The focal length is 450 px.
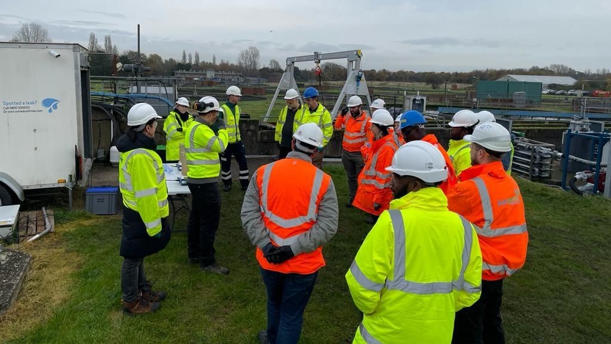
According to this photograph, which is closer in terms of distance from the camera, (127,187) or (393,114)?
(127,187)

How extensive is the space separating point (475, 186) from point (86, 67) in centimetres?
671

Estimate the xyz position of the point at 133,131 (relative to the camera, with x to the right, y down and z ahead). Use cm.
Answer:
(-146, -35, 380)

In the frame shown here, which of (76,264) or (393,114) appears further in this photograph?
(393,114)

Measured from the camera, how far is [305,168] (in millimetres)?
3055

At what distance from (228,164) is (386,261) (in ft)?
21.9

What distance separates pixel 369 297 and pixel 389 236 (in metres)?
0.32

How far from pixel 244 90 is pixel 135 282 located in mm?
31751

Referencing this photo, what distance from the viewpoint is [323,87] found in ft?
48.8

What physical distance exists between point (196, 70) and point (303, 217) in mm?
38488

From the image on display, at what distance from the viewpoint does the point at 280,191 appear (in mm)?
3016

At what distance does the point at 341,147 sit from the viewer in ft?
39.3

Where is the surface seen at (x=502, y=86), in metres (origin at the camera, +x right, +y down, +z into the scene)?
(17.13, -7.46, 38.91)

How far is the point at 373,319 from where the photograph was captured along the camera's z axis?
7.37ft

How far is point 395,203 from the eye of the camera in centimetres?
227

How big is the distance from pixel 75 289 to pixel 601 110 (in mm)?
37084

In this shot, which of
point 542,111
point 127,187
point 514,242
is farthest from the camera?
point 542,111

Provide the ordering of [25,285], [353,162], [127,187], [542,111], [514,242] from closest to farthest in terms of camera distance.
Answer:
[514,242] → [127,187] → [25,285] → [353,162] → [542,111]

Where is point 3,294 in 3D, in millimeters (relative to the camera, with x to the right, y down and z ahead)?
(-2863, 1162, 4230)

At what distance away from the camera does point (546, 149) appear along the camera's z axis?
12172 millimetres

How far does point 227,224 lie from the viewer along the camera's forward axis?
22.1 ft

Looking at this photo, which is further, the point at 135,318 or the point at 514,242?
the point at 135,318

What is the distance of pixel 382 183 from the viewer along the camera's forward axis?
4.90m
